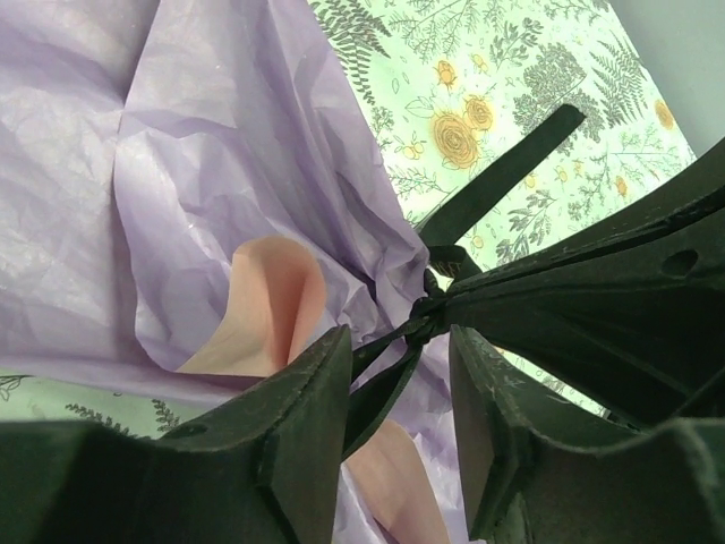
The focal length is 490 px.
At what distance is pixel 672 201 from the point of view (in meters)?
0.124

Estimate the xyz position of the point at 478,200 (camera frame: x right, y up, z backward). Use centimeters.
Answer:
(8.4, 5.2, -34.5)

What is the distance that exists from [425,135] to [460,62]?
0.286 ft

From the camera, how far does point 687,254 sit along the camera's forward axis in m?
0.111

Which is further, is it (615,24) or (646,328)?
(615,24)

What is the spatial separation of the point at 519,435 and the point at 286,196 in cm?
16.9

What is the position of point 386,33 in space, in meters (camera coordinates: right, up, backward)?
(0.018, 0.167, -0.341)

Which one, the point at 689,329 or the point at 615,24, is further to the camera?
the point at 615,24

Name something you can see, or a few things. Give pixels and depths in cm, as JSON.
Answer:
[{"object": "black ribbon", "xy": [503, 181], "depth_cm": 36.3}, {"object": "purple paper", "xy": [209, 136], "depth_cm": 20.6}]

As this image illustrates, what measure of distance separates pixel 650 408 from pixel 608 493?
0.125m

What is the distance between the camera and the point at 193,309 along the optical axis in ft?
0.627

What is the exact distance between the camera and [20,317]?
7.01 inches

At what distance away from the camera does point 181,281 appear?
0.191 metres

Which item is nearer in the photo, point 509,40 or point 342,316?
point 342,316

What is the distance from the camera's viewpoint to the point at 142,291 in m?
0.190

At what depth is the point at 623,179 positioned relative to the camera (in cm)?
45.9

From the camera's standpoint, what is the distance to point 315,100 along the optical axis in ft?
0.695

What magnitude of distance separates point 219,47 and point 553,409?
7.75 inches
